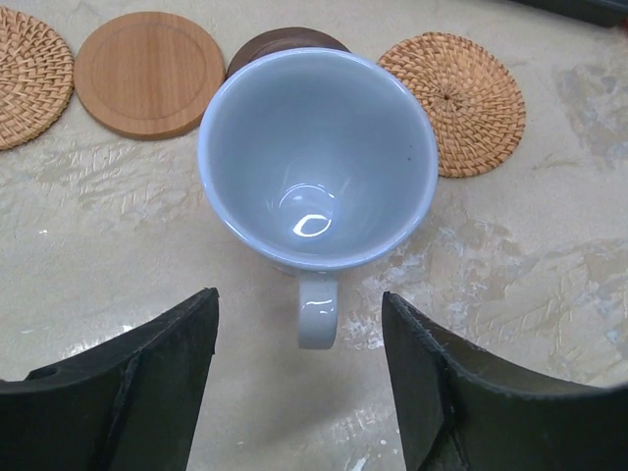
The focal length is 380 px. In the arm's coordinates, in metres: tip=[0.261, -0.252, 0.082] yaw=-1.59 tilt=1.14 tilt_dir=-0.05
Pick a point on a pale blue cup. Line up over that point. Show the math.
Pale blue cup: at (319, 154)
Where the gripper would land: (299, 301)
Error right in the image ~ 0.009 m
Error up in the image ~ 0.072 m
Image right, in the arm's axes = (cos(yaw), sin(yaw)) = (cos(-1.59), sin(-1.59)) = (-0.019, -1.000)
Image up, in the arm's axes = (-sin(yaw), cos(yaw)) = (1.000, -0.019)
Move = error right * image right + error up * image up = 0.009 * (-0.019, -1.000) + 0.072 * (1.000, -0.019) = (0.072, -0.010) m
New position = tip + move = (0.261, -0.252) + (0.072, -0.010) = (0.333, -0.262) m
Distance to move = sqrt(0.072**2 + (-0.010)**2) = 0.073 m
Lined up before the move (within 0.02 m)? 0.073 >= 0.02, so no
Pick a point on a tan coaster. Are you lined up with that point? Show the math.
Tan coaster: at (465, 88)
Where the gripper would land: (299, 301)
Error right in the image ~ 0.111 m
Error up in the image ~ 0.151 m
Image right, in the arm's axes = (cos(yaw), sin(yaw)) = (cos(-1.59), sin(-1.59)) = (-0.019, -1.000)
Image up, in the arm's axes = (-sin(yaw), cos(yaw)) = (1.000, -0.019)
Move = error right * image right + error up * image up = 0.111 * (-0.019, -1.000) + 0.151 * (1.000, -0.019) = (0.149, -0.114) m
New position = tip + move = (0.261, -0.252) + (0.149, -0.114) = (0.410, -0.366) m
Distance to move = sqrt(0.149**2 + (-0.114)**2) = 0.188 m
Lined up (within 0.02 m)? 0.188 >= 0.02, so no
